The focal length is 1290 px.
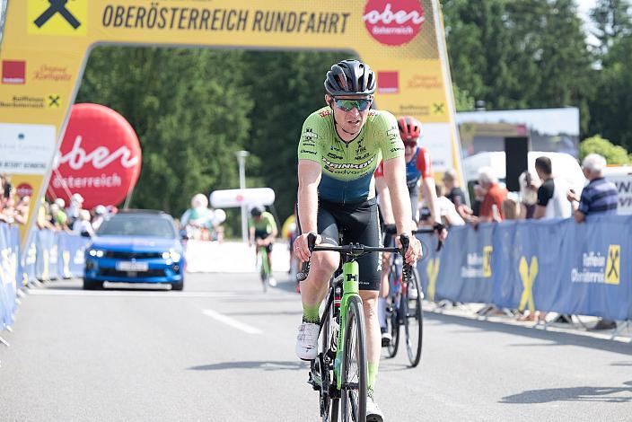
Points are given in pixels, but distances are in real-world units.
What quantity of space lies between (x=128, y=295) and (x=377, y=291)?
15.9 m

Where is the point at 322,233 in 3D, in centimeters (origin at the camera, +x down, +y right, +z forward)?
(12, 4, 686)

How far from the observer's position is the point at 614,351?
12.1 m

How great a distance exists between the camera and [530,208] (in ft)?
57.7

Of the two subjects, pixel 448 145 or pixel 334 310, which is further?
pixel 448 145

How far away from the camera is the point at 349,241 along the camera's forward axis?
7.06 meters

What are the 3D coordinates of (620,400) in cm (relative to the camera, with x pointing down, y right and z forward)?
(126, 202, 854)

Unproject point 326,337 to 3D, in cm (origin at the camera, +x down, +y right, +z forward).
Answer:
(68, 6, 690)

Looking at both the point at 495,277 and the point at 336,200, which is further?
the point at 495,277

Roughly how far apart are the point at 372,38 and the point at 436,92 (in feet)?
6.05

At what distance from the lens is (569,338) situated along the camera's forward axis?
1370cm

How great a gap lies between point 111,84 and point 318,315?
223 ft

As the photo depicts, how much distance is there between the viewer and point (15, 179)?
2698 centimetres

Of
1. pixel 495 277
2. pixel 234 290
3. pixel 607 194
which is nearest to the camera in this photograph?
pixel 607 194

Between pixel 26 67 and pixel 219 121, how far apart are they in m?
51.8

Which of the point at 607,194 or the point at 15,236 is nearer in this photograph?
the point at 607,194

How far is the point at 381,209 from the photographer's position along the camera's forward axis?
10.1m

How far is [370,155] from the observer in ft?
22.4

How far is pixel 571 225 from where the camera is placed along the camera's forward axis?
48.5 ft

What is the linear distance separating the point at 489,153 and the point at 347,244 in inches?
1310

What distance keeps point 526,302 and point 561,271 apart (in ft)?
3.96

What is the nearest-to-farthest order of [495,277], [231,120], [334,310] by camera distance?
[334,310], [495,277], [231,120]

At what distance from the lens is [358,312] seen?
617cm
